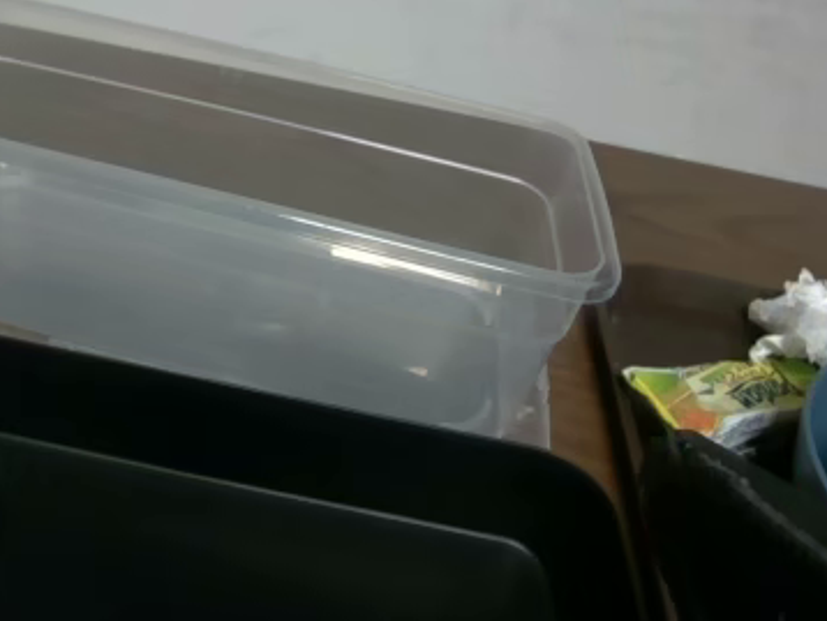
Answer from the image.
Using clock directions with 12 straight ahead, is the tissue at (821, 322) nearer 9 o'clock or 3 o'clock for someone behind the camera facing the same way?
3 o'clock
Would packing the tissue at (821, 322) away shrink the tally of items left of the gripper in the camera's view?
No
